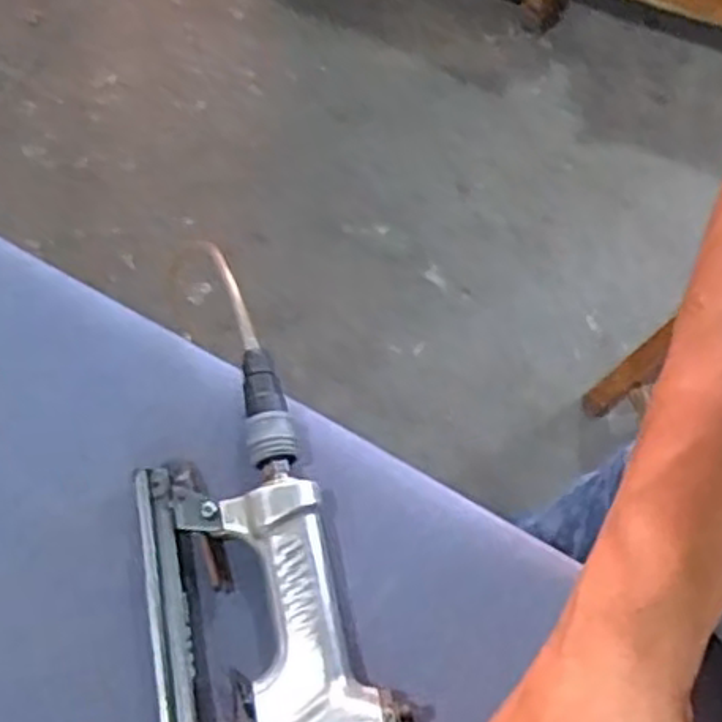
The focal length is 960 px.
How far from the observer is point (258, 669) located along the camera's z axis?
509 mm

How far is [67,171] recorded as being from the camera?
150.6 centimetres

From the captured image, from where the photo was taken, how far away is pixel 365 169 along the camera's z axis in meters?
1.565

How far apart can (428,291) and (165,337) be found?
0.858 meters

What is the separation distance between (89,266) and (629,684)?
131.7 cm

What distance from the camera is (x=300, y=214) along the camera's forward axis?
149.6 centimetres

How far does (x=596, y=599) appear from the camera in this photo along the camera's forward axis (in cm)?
27.5

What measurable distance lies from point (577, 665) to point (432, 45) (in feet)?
4.910

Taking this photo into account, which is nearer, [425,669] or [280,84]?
[425,669]

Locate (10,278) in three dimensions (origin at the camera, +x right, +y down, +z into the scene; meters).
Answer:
(-0.228, -0.053, 0.626)

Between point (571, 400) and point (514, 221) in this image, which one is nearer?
point (571, 400)

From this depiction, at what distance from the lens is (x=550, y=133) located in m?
1.571

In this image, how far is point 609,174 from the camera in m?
1.527

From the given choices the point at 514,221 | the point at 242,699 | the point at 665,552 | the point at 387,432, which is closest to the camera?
the point at 665,552

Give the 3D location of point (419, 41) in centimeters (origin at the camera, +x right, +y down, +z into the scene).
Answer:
(9.9, -54.0, 163.8)

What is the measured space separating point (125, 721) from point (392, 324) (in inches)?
36.98

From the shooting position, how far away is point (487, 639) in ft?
1.712

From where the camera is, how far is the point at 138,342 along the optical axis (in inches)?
23.58

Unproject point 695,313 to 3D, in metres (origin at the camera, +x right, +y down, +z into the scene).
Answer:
(0.104, -0.015, 0.298)

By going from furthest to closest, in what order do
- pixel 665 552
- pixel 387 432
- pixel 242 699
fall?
1. pixel 387 432
2. pixel 242 699
3. pixel 665 552

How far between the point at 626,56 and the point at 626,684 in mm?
1468

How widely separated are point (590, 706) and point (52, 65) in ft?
5.212

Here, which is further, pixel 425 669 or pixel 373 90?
pixel 373 90
